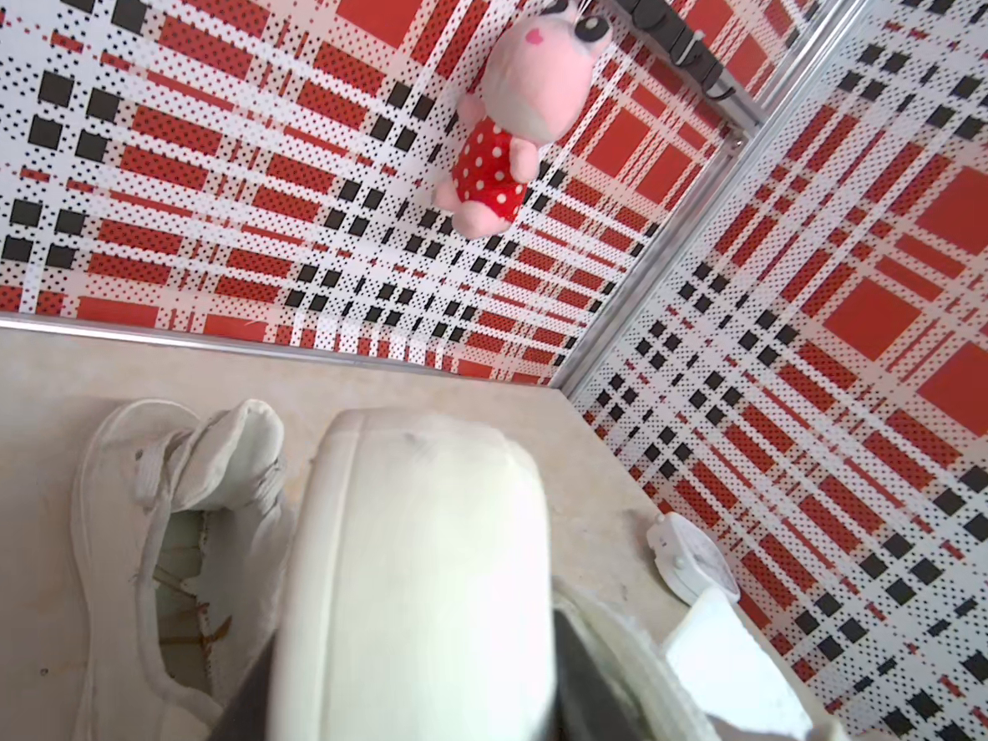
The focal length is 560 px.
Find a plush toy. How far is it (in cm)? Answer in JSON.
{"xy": [525, 106], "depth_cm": 47.3}
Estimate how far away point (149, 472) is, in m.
0.291
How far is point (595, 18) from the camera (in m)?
0.460
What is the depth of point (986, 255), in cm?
59.6
